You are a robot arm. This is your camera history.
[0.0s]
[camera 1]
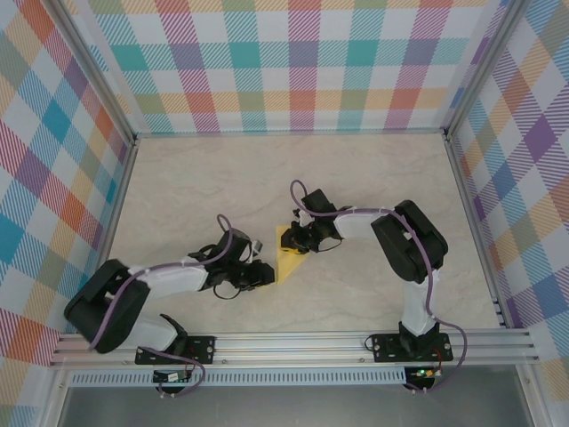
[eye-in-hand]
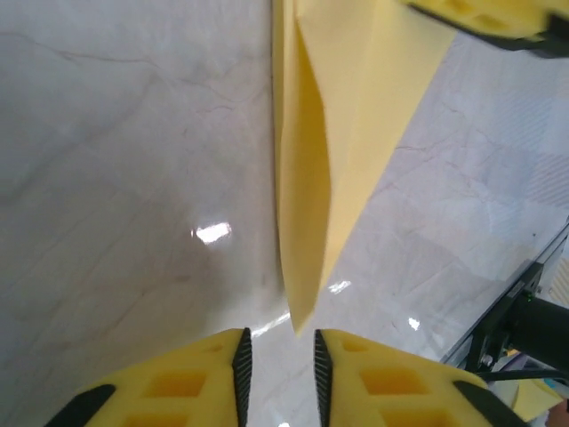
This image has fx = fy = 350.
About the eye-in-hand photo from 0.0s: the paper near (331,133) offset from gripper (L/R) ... Right: 15 mm.
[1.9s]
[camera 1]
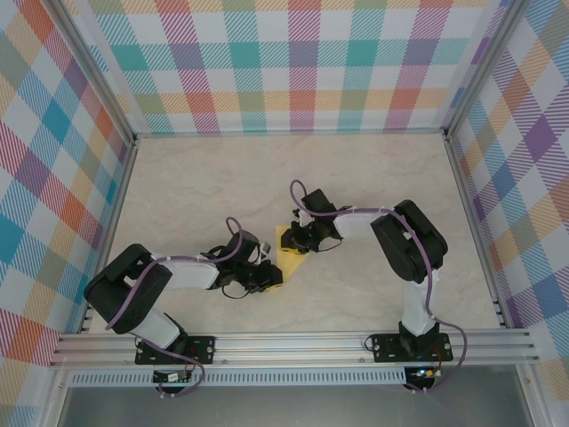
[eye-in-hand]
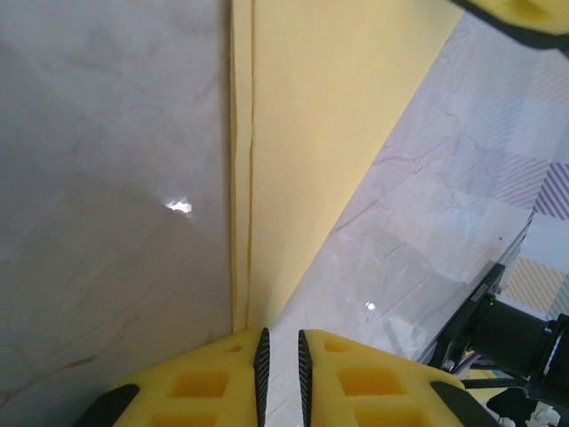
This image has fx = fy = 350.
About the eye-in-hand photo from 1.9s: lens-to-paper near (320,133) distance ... 84 mm.
